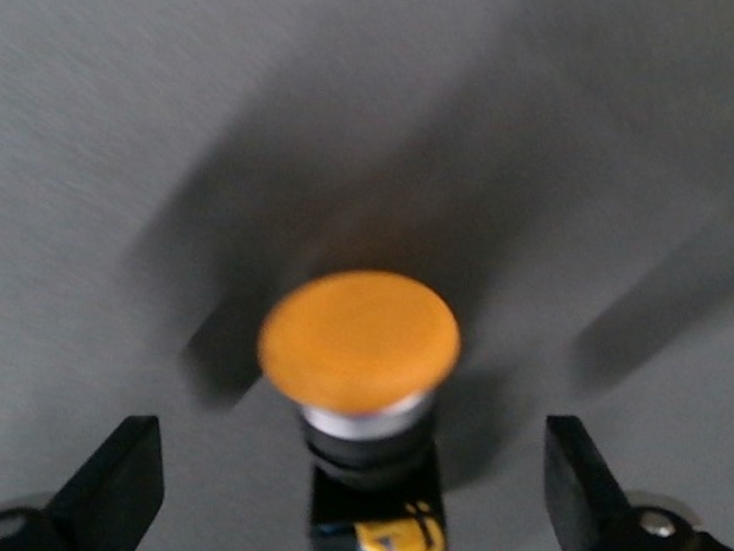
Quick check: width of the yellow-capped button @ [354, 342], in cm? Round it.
Roughly 4 cm
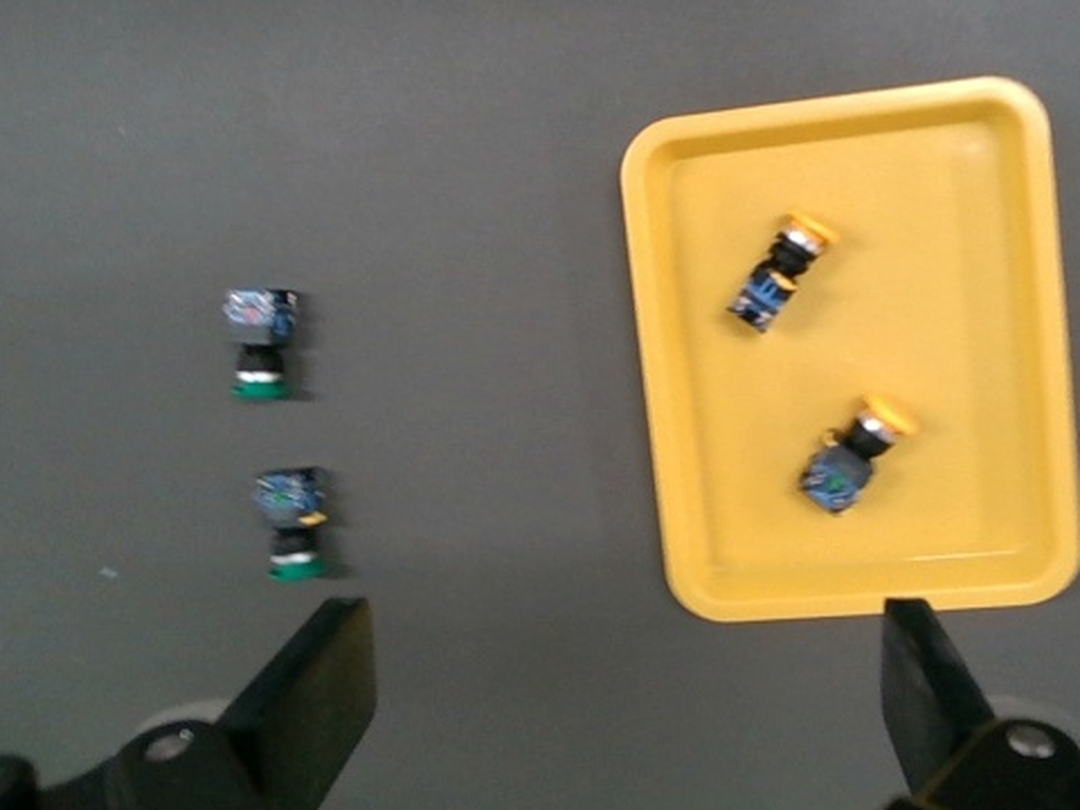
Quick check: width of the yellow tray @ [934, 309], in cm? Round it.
Roughly 27 cm
